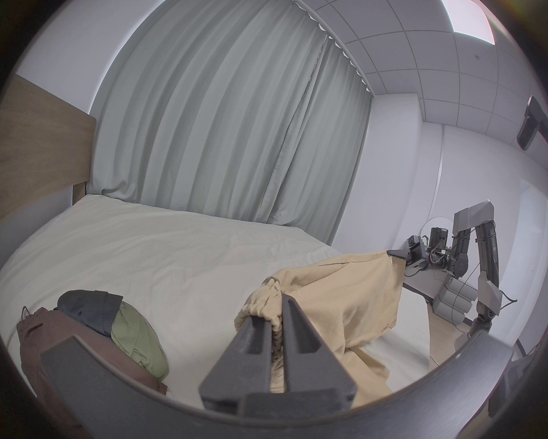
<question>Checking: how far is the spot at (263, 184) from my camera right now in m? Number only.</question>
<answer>1.33</answer>
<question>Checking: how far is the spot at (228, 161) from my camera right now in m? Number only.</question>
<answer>1.07</answer>
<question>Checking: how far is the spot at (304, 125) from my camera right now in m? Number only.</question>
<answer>1.27</answer>
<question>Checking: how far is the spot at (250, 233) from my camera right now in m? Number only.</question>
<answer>1.02</answer>
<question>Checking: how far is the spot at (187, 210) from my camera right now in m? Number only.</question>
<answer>1.04</answer>
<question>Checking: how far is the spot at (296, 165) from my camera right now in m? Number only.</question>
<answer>1.42</answer>
